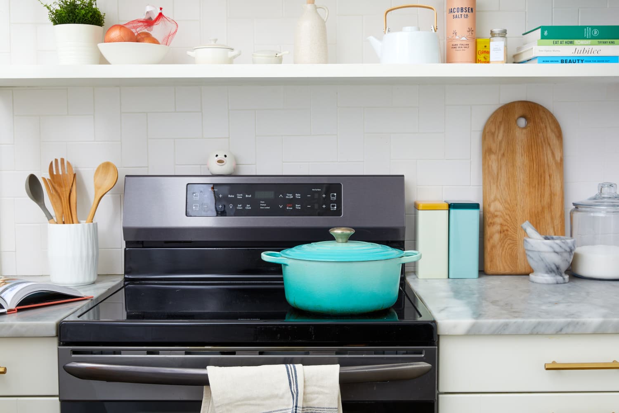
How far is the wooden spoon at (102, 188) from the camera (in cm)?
174.3
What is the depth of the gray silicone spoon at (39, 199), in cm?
169.2
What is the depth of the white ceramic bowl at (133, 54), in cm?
157.4
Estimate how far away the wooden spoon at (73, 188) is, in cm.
172.3
